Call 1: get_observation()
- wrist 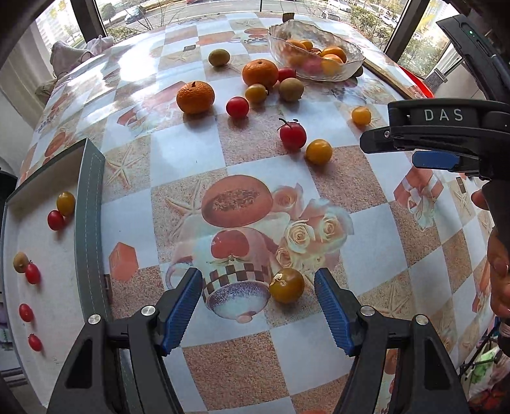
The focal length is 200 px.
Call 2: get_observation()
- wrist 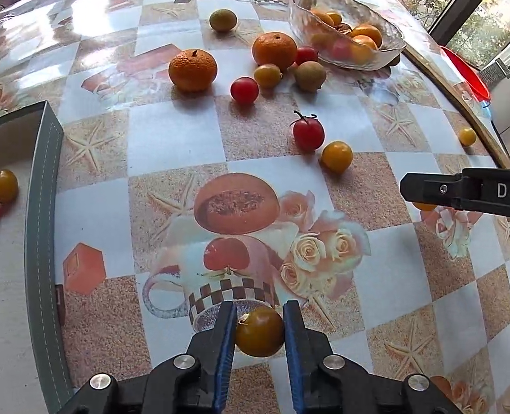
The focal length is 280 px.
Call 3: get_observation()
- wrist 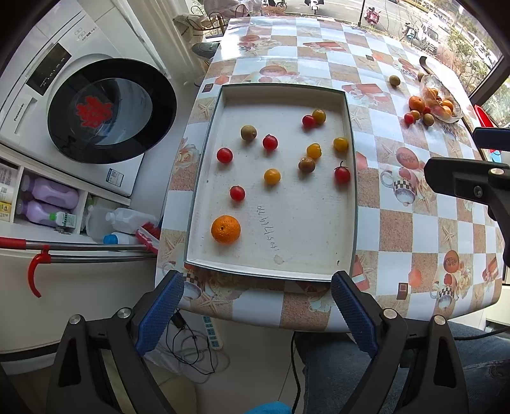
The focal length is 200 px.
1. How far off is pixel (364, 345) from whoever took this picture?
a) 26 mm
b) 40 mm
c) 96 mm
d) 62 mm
d)
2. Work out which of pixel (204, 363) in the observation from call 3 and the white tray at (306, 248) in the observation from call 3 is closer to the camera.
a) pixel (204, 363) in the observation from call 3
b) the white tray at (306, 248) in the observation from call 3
b)
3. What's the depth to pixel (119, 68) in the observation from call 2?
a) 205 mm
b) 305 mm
a)
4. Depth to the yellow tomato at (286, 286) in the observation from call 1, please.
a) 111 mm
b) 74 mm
a)
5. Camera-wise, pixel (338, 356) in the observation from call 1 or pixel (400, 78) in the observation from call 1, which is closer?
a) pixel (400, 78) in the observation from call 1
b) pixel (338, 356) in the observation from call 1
b)
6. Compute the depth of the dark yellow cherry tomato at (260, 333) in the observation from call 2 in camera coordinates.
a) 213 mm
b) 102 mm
b)
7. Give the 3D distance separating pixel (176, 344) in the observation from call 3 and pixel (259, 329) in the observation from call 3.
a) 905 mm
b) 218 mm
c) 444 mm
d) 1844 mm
c)
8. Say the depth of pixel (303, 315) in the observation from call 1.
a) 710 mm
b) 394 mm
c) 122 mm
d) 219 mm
c)
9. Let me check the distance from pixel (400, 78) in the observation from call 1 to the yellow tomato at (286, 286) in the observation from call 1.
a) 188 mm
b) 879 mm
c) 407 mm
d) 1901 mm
c)
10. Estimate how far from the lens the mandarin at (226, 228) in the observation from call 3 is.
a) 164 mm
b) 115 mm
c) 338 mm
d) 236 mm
d)
